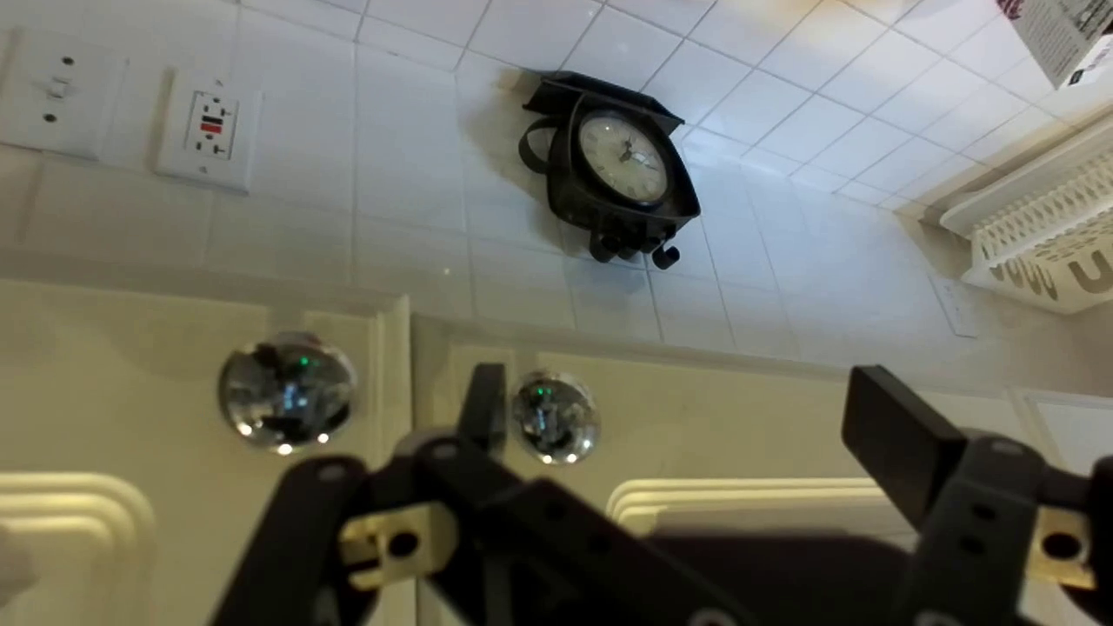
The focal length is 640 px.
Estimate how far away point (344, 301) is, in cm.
18.3
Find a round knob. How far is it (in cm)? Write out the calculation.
Position in the image: (557, 417)
Opposite edges: (539, 370), (572, 463)
Span in pixels = √((572 − 539)² + (463 − 370)²) = 99 px
Actual span ≈ 3.1 cm
Depth = focal length × actual span / span in pixels = 640 × 3.1 / 99 = 20.0 cm
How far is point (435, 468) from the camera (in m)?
0.11
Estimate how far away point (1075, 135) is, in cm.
98.0
